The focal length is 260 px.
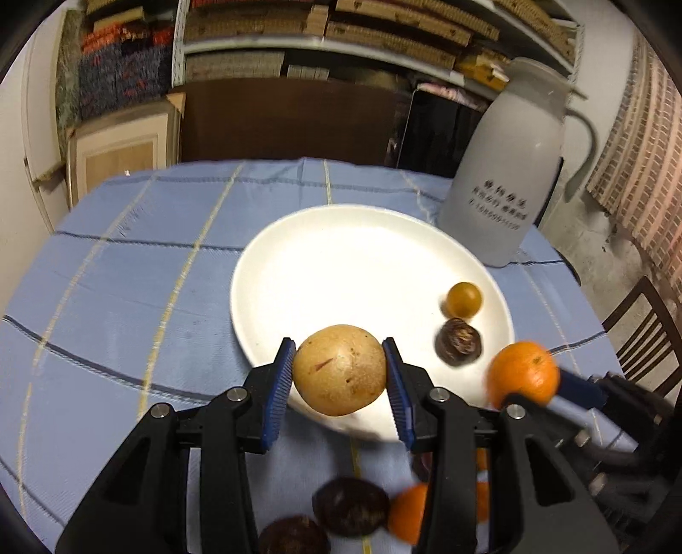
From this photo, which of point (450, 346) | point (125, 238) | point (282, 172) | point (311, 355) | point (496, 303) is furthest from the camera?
point (282, 172)

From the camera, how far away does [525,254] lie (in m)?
0.378

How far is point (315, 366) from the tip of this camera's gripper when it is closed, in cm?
3.0

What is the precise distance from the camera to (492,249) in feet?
1.040

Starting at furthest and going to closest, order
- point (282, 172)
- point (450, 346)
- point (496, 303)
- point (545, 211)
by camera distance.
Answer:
point (545, 211), point (282, 172), point (496, 303), point (450, 346)

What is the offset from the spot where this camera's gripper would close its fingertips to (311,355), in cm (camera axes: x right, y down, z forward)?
(-1.0, -0.4, -2.6)

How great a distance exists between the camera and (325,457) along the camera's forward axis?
0.147 meters

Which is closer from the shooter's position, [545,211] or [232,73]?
[232,73]

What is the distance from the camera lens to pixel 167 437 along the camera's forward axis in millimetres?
55

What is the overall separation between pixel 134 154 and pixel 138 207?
752 millimetres

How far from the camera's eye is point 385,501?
0.376 ft

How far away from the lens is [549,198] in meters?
1.089

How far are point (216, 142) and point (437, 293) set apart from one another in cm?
97.6

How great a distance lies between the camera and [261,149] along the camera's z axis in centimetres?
90.1

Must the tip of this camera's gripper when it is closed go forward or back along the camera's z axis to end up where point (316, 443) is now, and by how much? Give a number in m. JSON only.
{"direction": "forward", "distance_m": 0.023}

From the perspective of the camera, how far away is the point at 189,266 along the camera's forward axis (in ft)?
0.802

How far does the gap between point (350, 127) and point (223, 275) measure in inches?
35.39

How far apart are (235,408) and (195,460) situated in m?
0.110

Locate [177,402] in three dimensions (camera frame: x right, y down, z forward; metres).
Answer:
(-0.117, 0.090, 0.151)

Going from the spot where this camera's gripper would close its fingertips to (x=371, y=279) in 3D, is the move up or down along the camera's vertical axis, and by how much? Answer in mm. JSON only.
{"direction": "up", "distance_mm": 36}

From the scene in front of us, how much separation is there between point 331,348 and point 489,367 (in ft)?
0.317

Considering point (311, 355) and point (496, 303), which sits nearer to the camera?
point (311, 355)

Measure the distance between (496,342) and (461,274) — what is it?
0.095m

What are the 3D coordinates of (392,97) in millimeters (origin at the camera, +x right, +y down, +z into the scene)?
(218, -722, 836)

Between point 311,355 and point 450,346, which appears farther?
point 450,346

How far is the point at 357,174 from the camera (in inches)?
17.98

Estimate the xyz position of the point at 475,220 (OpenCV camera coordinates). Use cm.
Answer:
(18.6, -8.1, 31.0)
